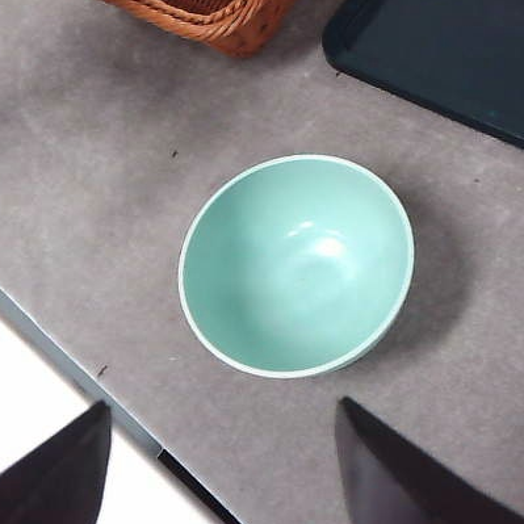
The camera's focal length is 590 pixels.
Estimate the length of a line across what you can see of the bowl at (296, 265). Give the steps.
Physical size ≈ 12.0 cm
Edges: (179, 266), (413, 266)
Size in pixels = 413 - 179 = 234 px
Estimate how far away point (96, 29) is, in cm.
49.1
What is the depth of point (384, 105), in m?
0.370
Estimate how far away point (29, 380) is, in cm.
39.2
